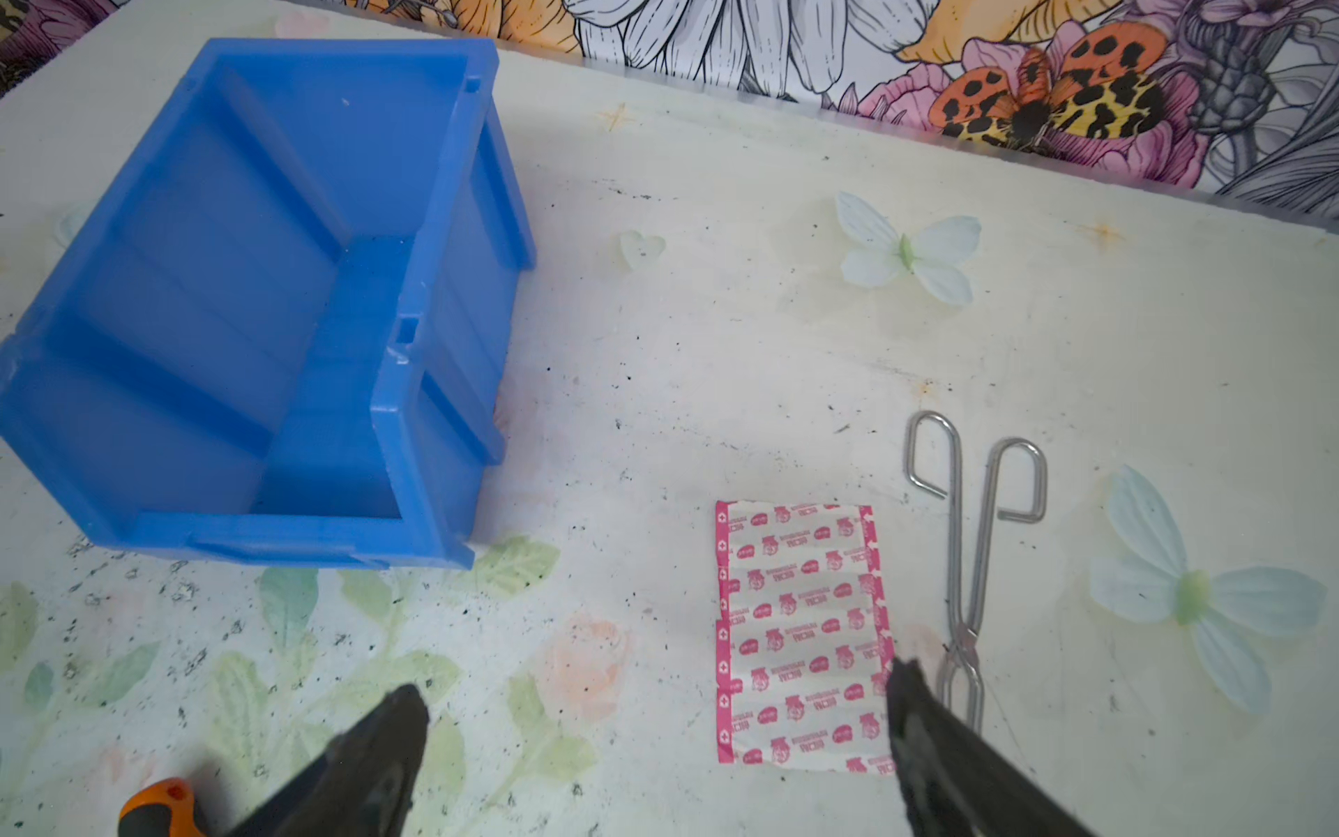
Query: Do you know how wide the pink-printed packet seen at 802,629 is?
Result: 8.6 centimetres.
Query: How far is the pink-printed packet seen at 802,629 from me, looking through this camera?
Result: 23.5 centimetres.
